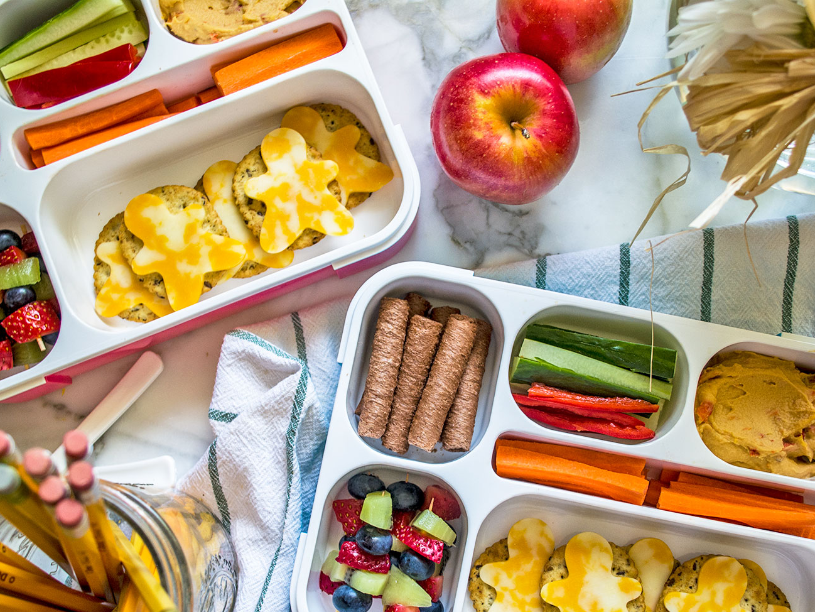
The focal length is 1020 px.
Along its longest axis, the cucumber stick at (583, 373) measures 6.7 cm.
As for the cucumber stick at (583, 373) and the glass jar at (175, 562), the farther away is the cucumber stick.
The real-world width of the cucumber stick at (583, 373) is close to 1.5 cm.
